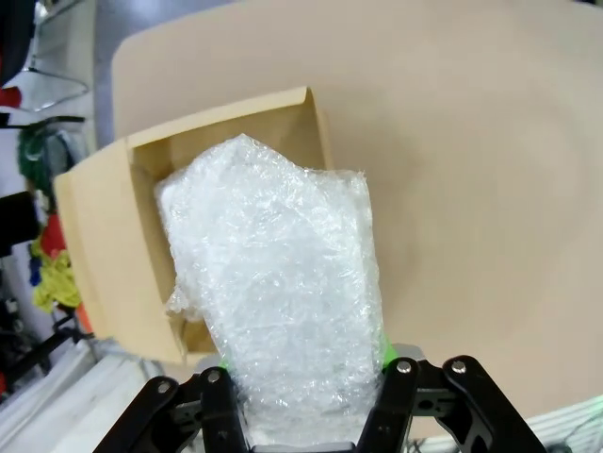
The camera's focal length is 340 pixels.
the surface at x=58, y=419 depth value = 1015 mm
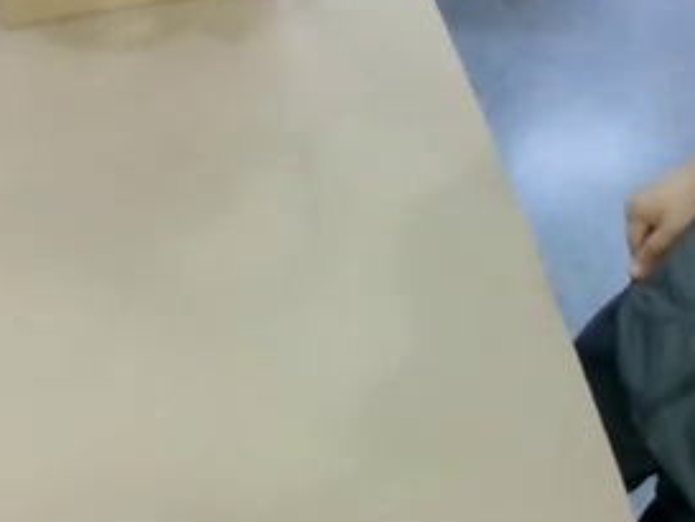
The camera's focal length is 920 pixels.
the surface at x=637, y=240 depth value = 822 mm
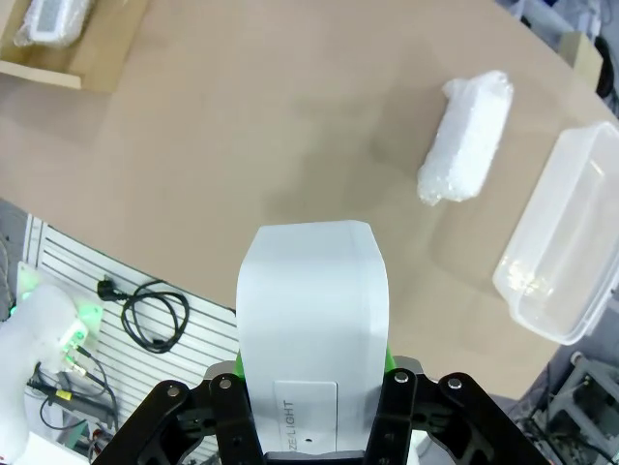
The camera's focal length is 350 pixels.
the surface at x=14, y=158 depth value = 411 mm
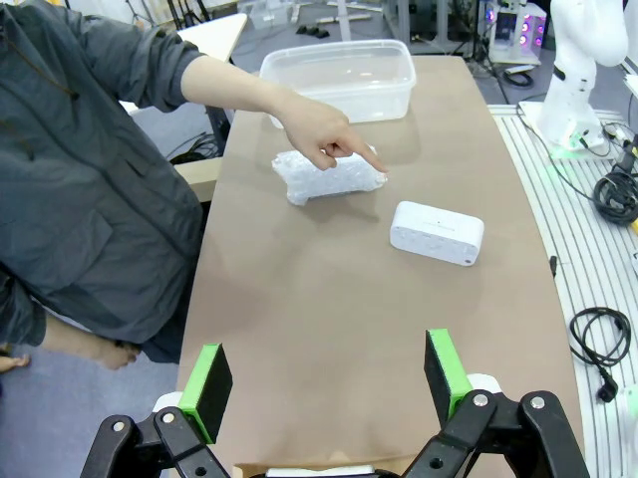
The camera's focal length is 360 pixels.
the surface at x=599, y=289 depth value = 603 mm
